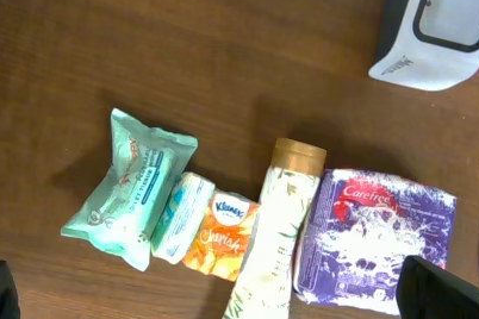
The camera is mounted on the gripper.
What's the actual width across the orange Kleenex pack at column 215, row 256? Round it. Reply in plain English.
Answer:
For the orange Kleenex pack at column 215, row 256, the width is 5 centimeters.
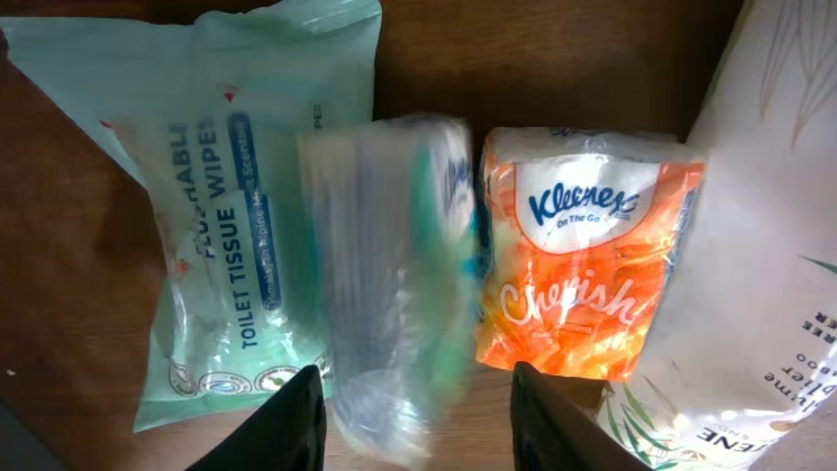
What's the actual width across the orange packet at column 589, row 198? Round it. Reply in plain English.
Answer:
For the orange packet at column 589, row 198, the width is 5 centimeters.
